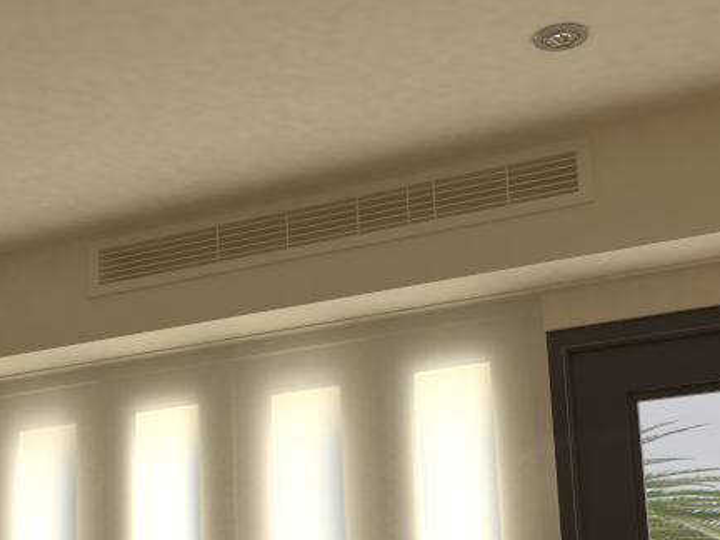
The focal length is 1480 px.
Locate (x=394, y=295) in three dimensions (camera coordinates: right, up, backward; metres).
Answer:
(0.11, -0.09, -4.87)

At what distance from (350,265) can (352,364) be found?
15.7 inches

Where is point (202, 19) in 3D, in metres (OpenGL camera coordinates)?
(-0.40, 0.64, -3.83)

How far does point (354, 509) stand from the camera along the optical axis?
4.96 m

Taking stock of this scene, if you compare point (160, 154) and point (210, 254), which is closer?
point (160, 154)

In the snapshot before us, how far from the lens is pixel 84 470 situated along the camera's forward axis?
5435mm

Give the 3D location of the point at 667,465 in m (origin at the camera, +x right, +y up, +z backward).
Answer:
(0.95, -0.61, -4.65)

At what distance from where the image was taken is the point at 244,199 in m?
5.08

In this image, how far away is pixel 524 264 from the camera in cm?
464

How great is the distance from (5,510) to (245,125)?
6.51 ft

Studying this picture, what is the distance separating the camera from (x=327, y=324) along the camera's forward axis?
513 centimetres

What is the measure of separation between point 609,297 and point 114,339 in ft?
5.62

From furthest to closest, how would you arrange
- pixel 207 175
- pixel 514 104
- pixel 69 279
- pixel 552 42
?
pixel 69 279 > pixel 207 175 > pixel 514 104 > pixel 552 42

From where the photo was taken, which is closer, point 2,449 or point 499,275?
point 499,275

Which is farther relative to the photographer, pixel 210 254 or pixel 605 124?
pixel 210 254

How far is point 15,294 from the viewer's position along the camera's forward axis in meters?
5.42

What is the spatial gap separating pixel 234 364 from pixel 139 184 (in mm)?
790

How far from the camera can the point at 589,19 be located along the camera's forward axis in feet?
13.0

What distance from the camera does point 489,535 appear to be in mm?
4742

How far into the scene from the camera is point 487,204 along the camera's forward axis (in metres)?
4.74

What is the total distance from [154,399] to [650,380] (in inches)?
70.7

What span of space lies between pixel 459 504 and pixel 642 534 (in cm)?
58

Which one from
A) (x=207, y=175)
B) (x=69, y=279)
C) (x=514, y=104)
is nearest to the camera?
(x=514, y=104)
